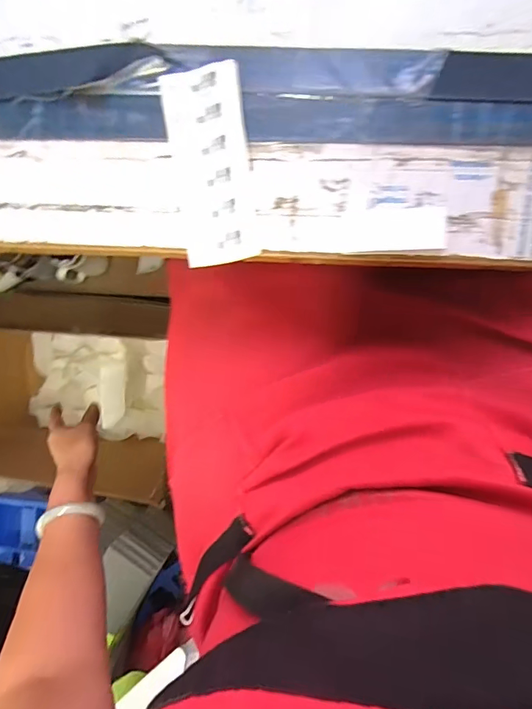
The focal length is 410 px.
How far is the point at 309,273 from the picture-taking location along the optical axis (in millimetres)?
426

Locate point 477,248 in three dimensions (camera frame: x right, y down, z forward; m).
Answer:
(0.166, -0.084, 0.321)

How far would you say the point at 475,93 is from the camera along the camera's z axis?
0.317 metres

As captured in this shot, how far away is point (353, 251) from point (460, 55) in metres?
0.170

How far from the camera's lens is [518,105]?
31.7 centimetres

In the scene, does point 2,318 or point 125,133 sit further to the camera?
point 2,318

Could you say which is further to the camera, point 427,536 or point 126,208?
point 126,208

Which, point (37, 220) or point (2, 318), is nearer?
point (37, 220)

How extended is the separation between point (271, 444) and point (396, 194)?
0.228m

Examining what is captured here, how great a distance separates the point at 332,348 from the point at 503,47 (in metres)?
0.275

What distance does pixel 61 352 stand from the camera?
1.057m

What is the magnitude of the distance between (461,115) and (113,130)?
0.930ft

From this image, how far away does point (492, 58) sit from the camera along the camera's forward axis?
1.037 ft

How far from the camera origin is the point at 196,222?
33.6 cm

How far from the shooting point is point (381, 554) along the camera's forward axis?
237mm

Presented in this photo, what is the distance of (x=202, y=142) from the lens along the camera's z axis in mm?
331

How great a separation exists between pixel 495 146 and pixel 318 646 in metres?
0.363

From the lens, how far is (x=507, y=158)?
0.319m

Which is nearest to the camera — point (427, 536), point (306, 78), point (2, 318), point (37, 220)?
point (427, 536)

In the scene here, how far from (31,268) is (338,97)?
75.3 cm

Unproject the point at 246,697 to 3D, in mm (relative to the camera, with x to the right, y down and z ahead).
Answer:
(-9, 151, 181)

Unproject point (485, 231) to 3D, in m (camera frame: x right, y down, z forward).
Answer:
(0.173, -0.097, 0.321)

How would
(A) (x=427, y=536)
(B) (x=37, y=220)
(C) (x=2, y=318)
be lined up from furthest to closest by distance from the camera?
(C) (x=2, y=318) → (B) (x=37, y=220) → (A) (x=427, y=536)
